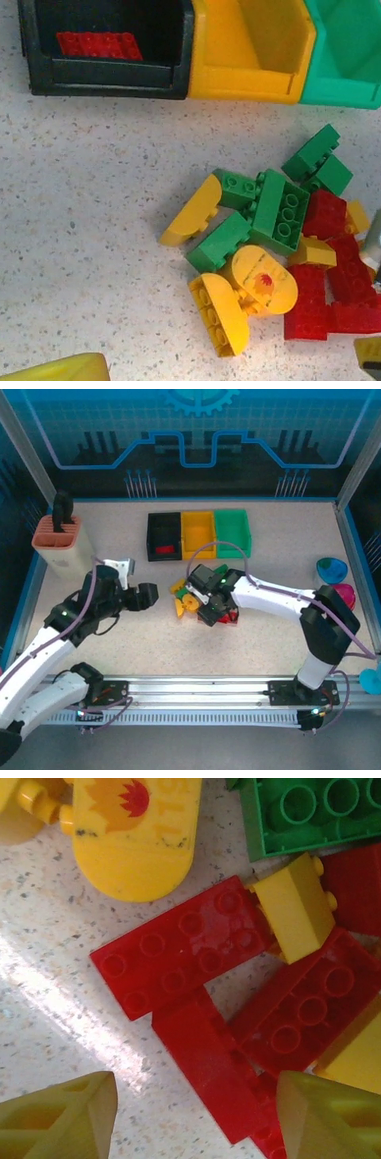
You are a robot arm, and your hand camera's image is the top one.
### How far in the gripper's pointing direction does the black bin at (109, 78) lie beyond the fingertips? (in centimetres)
about 24.6 centimetres

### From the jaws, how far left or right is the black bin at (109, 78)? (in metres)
left 0.107 metres

